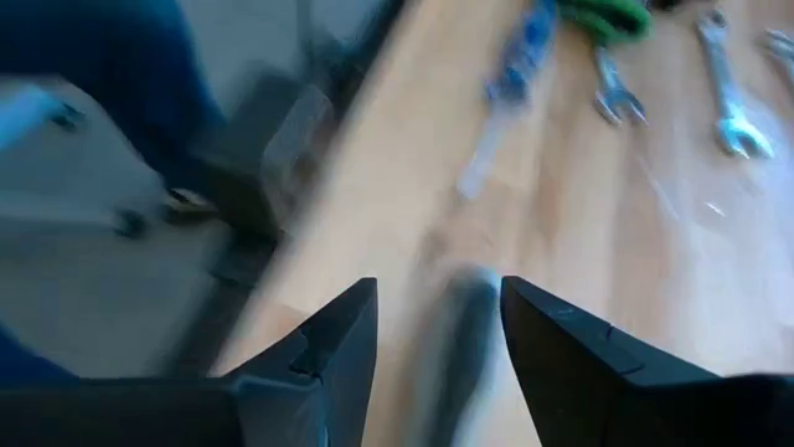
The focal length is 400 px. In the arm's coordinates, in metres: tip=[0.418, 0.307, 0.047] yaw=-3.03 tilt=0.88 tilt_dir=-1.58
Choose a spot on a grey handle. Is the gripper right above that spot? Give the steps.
Grey handle: pixel (453, 335)
Spot straight below the gripper: (409, 341)
Offset right in the image ≈ 0.018 m
Offset up in the image ≈ 0.002 m
Image right, in the arm's axes = (cos(yaw), sin(yaw)) = (cos(-3.03), sin(-3.03)) = (-0.994, -0.111)
Image up, in the arm's axes = (-sin(yaw), cos(yaw)) = (0.111, -0.994)
Move = offset right · image right + offset up · image up = 0.018 · (-0.994, -0.111) + 0.002 · (0.111, -0.994) = (-0.018, -0.004) m
New position = tip + move = (0.418, 0.307) + (-0.018, -0.004) = (0.400, 0.303) m
Length of the move = √((-0.018)² + (-0.004)²) = 0.018 m
Lined up (within 0.02 m)? 0.018 < 0.02, so yes
